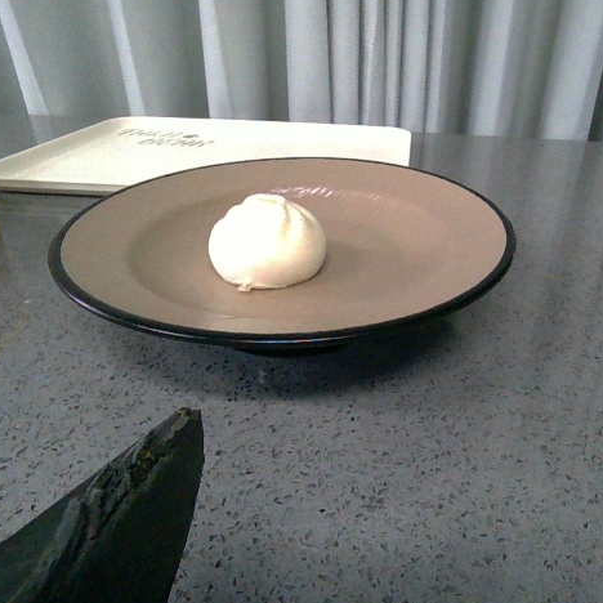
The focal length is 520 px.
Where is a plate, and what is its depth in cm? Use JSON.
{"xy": [419, 245], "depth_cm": 28.1}
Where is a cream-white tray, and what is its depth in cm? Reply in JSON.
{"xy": [116, 153], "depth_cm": 56.7}
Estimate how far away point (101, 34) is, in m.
0.695
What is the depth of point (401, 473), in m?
0.181
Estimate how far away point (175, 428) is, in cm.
8.9
